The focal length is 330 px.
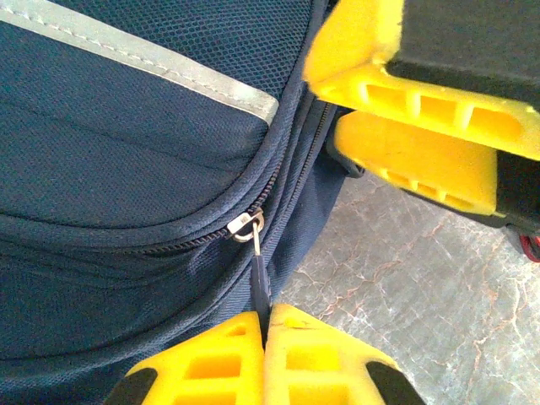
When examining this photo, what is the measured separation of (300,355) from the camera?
0.071 m

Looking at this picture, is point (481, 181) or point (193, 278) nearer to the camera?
point (481, 181)

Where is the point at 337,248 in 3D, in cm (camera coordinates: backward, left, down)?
(-24.2, -5.3, 3.3)

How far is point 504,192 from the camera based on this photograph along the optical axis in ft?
0.359

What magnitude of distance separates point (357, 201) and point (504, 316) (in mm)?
158

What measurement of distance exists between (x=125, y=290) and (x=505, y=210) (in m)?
0.145

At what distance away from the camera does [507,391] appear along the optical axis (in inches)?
9.86

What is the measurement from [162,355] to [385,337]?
0.205 metres

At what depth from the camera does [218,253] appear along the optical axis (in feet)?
0.472

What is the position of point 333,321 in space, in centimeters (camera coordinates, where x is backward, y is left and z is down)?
(-22.3, -4.6, 7.9)

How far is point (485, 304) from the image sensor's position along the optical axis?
0.271 metres

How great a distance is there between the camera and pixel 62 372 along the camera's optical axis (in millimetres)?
126

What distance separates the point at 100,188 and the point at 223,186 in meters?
0.046

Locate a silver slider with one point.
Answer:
(245, 226)

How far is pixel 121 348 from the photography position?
13.2 centimetres

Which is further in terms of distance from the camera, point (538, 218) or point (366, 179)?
point (366, 179)

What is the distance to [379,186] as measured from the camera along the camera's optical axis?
27.4 cm
